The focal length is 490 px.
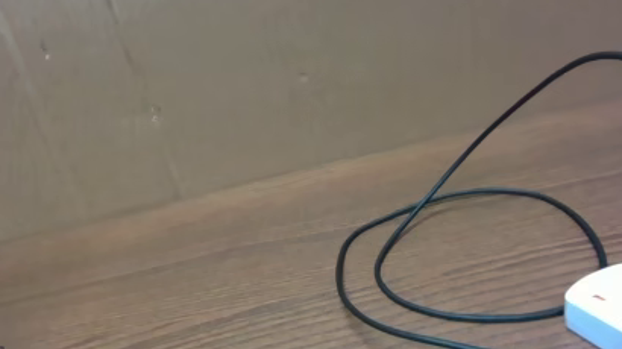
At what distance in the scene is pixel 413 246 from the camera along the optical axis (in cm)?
43.6

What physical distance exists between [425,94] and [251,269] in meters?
0.306

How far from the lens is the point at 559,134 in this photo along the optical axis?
0.562 metres

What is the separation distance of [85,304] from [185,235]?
13.1 cm

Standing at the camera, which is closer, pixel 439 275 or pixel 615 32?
pixel 439 275

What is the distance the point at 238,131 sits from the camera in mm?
615

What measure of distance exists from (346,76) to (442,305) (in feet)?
1.045

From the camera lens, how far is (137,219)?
616 millimetres

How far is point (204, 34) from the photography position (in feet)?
1.873

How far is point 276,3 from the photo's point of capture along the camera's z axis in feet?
1.852

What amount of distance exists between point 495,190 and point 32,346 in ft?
1.486

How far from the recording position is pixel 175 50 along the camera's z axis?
576 mm

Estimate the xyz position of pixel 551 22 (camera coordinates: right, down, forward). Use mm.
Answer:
(261, -167, 589)

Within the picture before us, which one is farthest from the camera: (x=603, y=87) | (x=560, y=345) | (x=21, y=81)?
(x=603, y=87)

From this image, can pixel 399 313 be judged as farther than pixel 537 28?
No

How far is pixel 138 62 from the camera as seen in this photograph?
0.578m

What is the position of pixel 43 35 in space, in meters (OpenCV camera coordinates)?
(-0.321, -0.167, 0.559)

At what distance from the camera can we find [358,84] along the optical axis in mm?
603

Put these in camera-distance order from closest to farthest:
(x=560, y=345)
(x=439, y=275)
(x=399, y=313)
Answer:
(x=560, y=345)
(x=399, y=313)
(x=439, y=275)

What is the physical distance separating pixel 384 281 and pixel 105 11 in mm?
434

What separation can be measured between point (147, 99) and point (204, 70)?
8.0cm

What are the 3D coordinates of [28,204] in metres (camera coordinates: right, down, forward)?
(-0.391, 0.040, 0.634)
